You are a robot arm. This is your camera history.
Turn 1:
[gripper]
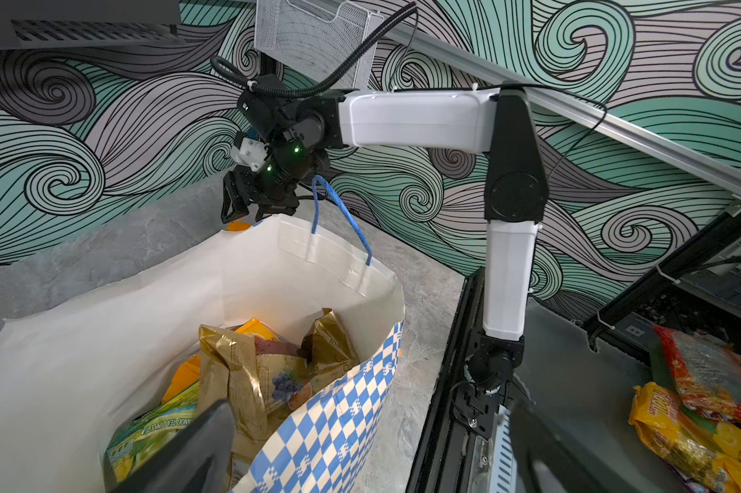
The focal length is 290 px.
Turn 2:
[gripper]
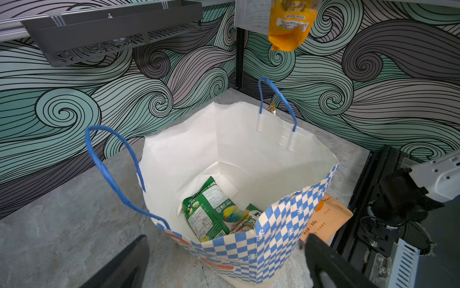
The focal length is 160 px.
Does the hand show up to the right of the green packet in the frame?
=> Yes.
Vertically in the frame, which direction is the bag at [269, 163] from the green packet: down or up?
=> up
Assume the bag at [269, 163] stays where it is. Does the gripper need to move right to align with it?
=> Yes.
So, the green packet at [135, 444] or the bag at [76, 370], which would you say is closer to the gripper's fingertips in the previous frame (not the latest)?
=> bag
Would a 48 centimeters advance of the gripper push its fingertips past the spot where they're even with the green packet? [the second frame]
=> Yes.
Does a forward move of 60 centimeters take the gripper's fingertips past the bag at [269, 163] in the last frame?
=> Yes.
